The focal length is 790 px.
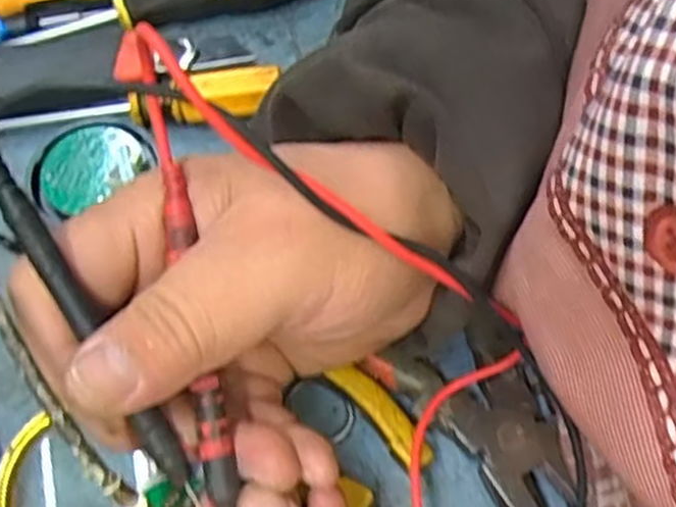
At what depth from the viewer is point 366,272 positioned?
22.1cm

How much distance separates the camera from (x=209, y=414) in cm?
22.3

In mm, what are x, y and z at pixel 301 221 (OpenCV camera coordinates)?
(-10, -8, 213)

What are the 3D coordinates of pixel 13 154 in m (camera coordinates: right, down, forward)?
(-0.148, -0.045, 0.368)

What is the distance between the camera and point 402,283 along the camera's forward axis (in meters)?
0.230

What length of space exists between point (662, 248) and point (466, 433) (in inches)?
4.93

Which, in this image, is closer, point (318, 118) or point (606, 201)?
point (606, 201)

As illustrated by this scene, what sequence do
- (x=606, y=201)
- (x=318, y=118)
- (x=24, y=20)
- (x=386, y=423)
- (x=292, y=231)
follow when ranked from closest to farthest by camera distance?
(x=606, y=201) < (x=292, y=231) < (x=318, y=118) < (x=386, y=423) < (x=24, y=20)

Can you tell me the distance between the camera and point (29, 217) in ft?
0.661

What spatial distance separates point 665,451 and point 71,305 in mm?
152

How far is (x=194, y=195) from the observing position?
22.5 centimetres

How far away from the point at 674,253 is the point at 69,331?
0.152 meters

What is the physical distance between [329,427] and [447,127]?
131mm

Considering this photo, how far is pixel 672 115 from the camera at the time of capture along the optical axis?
6.48 inches

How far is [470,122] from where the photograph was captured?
9.26 inches

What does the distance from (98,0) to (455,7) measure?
19.6 centimetres

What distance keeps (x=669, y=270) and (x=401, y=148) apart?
95 millimetres

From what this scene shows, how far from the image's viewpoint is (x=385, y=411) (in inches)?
11.16

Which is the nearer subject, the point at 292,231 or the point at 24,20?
the point at 292,231

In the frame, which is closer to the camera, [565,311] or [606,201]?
[606,201]

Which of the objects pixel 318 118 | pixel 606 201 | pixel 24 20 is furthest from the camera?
pixel 24 20

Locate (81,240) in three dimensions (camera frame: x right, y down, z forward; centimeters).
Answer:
(-6.9, -0.3, 21.6)

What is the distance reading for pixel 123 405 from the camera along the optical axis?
19.8 centimetres
